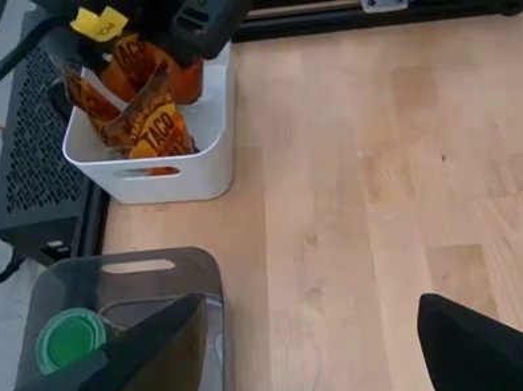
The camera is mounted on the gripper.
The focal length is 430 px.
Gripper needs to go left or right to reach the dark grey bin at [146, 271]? Left.
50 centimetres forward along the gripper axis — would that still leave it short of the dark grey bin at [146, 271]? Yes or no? No.
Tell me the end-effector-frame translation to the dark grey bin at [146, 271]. Left: 11.2 centimetres / down: 8.0 centimetres / forward: 21.2 centimetres.
